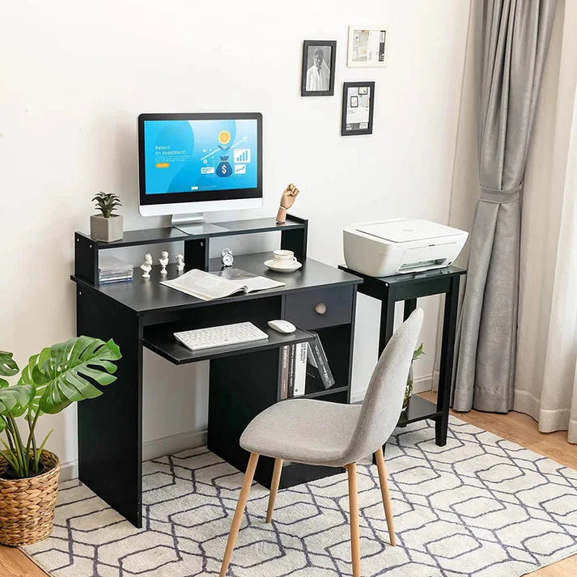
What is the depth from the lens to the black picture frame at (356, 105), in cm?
352.3
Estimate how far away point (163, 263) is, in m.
3.103
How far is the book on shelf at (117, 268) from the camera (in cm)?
292.2
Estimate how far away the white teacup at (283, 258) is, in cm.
314.6
